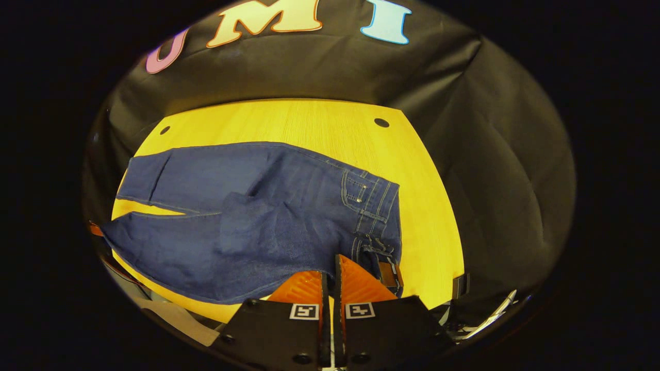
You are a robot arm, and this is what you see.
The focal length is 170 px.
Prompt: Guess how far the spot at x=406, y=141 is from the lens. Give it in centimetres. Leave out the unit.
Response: 46.7

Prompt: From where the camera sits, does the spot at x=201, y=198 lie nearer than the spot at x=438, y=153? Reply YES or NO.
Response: YES

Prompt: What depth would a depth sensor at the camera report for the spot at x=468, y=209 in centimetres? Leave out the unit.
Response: 53.0

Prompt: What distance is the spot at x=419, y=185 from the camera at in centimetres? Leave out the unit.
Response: 38.6

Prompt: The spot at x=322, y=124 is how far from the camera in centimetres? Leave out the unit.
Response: 43.8

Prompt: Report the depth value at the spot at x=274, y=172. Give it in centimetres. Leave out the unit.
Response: 28.8

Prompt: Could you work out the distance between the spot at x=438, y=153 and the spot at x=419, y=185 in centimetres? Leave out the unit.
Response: 40.3

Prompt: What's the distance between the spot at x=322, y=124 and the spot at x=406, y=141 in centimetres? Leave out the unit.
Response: 26.7

